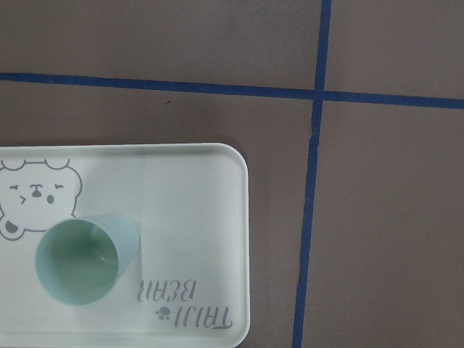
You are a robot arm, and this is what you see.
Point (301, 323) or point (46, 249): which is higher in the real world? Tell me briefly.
It's point (46, 249).
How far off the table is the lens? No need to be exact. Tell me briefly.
It's 36 cm up.
